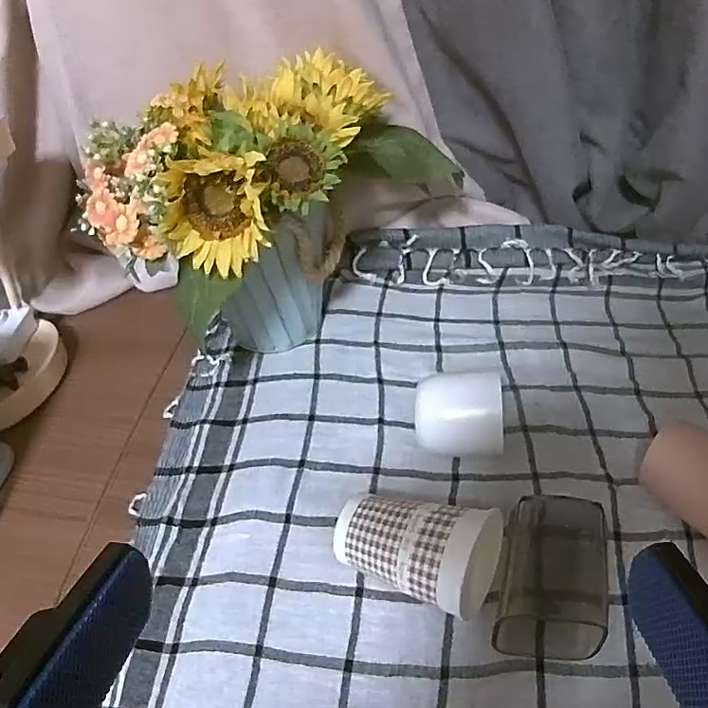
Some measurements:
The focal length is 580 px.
Based on the photo, the length of the patterned cup at x=441, y=553 is estimated at 105 mm.
The estimated width of the patterned cup at x=441, y=553 is 59 mm.
The width of the white cup at x=456, y=411 is 65 mm.
The camera is separated from the white cup at x=456, y=411 by 425 mm.
Looking at the patterned cup at x=441, y=553 and the sunflower pot at x=272, y=314, what sits nearer the lens is the patterned cup.
